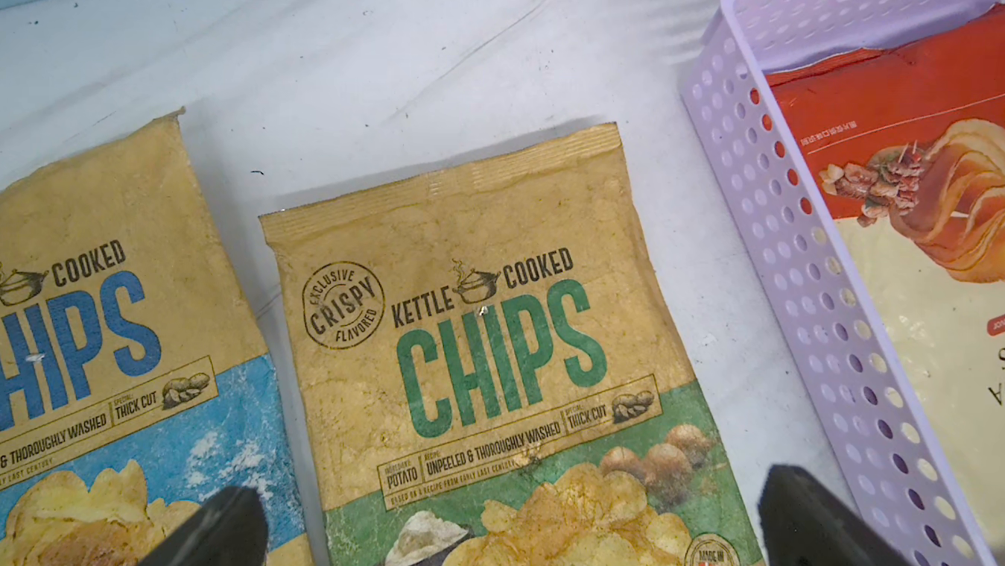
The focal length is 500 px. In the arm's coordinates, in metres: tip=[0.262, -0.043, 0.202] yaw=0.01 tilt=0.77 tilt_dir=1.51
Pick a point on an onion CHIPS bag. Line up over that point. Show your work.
Onion CHIPS bag: pixel (516, 388)
Where the gripper would land: (455, 426)
Error right in the picture ≈ 0.032 m
Error up in the picture ≈ 0.018 m
Picture right, in the arm's axes = (cos(yaw), sin(yaw)) = (cos(0.01), sin(0.01)) = (1.000, 0.010)
Picture up, in the arm's axes = (-sin(yaw), cos(yaw)) = (-0.010, 1.000)
Move = error right × picture right + error up × picture up = 0.032 × (1.000, 0.010) + 0.018 × (-0.010, 1.000) = (0.032, 0.018) m
New position = tip + move = (0.262, -0.043) + (0.032, 0.018) = (0.294, -0.025) m
Distance to move = √(0.032² + 0.018²) = 0.037 m
Lined up before moving (within 0.02 m)? 0.037 ≥ 0.02, so no
